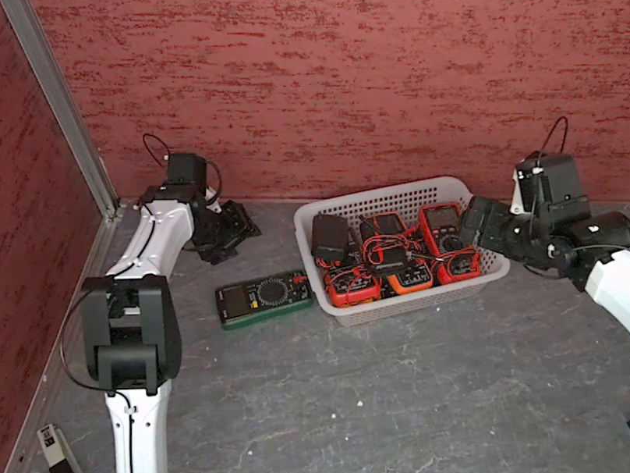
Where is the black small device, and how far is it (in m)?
(328, 236), 1.061 m
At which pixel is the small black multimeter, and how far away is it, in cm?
(385, 240), 96.9 cm
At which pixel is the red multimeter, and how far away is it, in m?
(349, 284), 0.981 m
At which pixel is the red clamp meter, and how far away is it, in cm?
(457, 257), 101.5 cm
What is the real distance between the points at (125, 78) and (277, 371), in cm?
60.0
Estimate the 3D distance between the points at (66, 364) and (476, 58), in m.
0.91
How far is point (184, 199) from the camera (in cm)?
79.0
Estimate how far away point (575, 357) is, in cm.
99.9
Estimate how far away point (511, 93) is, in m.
1.05
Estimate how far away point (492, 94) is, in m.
1.06
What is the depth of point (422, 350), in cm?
100.6
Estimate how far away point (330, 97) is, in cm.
106.3
